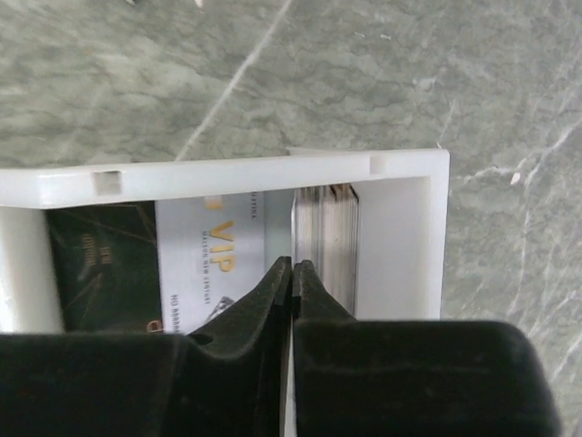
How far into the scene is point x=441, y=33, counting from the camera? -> 23.5 cm
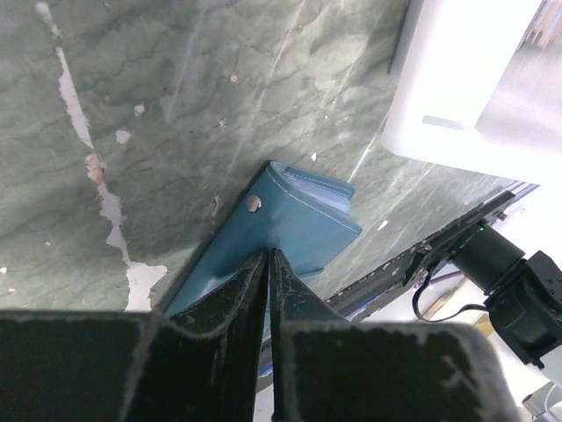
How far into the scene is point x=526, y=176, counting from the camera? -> 11.7 cm
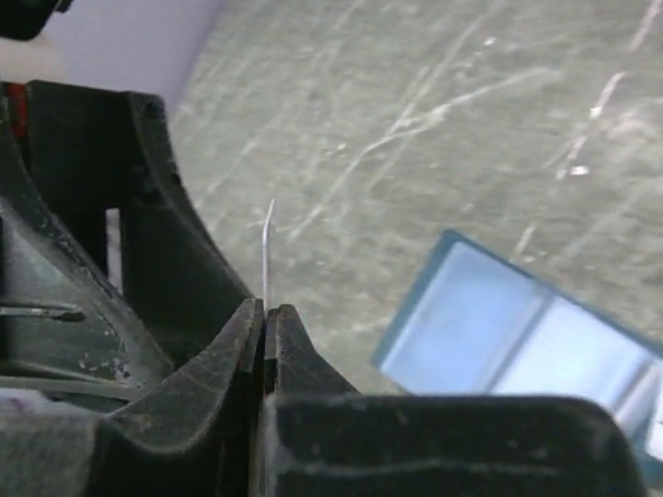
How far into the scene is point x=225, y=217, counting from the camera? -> 59.6 cm
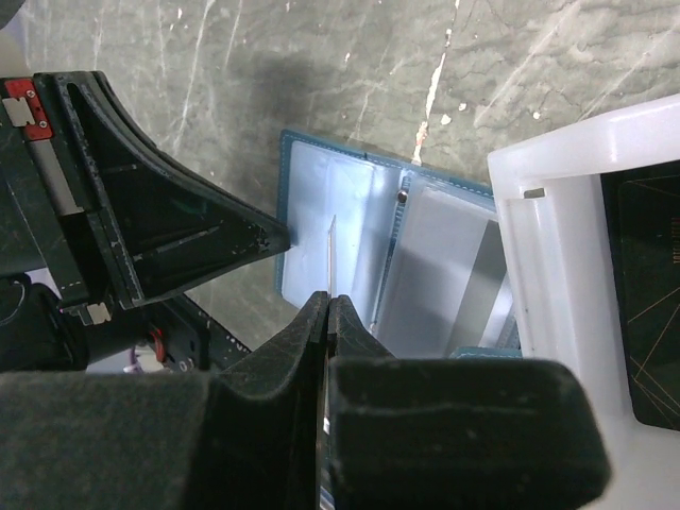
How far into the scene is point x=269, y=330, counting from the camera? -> 28.8 cm
